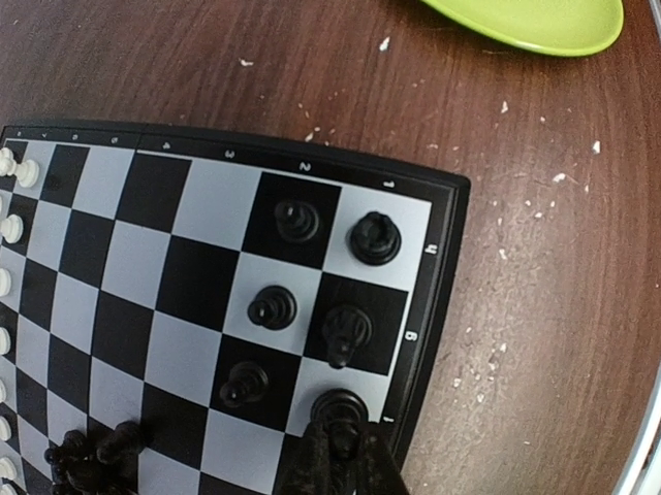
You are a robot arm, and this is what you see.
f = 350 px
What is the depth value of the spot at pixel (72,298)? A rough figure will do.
0.13 meters
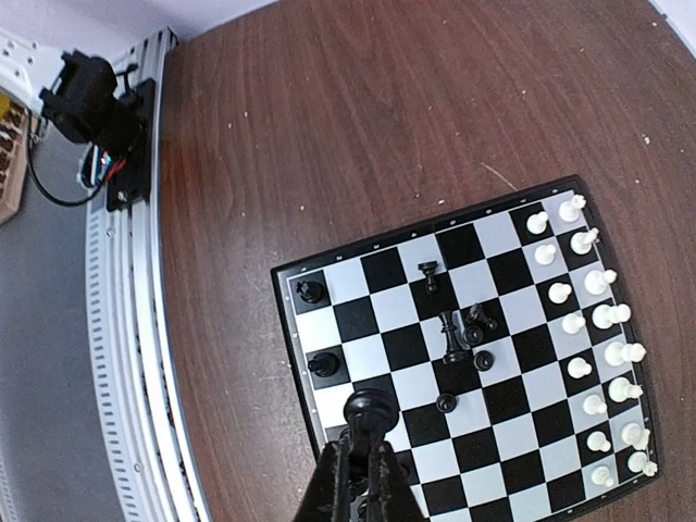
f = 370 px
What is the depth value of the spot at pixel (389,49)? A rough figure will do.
0.36 meters
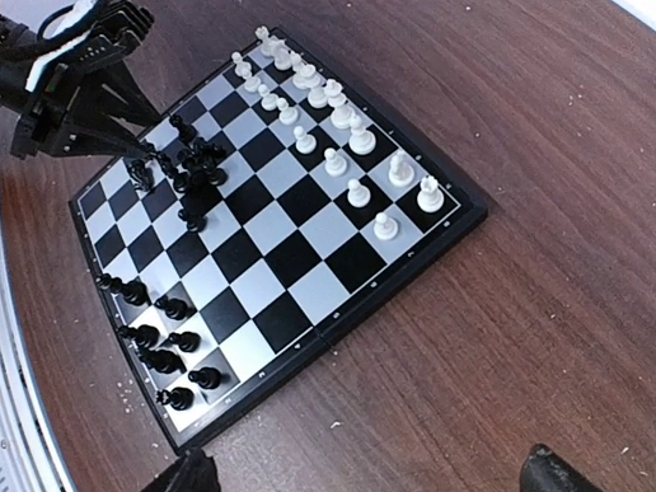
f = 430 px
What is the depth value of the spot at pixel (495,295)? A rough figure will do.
0.27 meters
